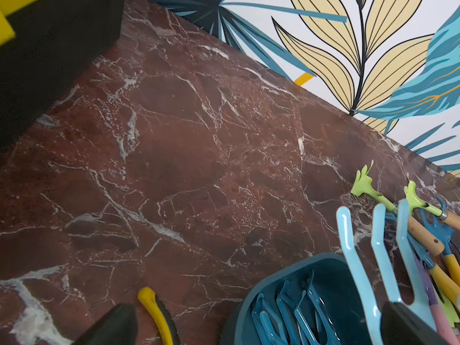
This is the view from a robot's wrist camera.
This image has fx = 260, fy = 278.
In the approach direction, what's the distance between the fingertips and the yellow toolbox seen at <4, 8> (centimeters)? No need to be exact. 11
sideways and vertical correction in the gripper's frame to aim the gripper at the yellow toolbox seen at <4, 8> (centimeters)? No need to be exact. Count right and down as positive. -14, -10
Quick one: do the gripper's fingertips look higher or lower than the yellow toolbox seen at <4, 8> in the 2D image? lower
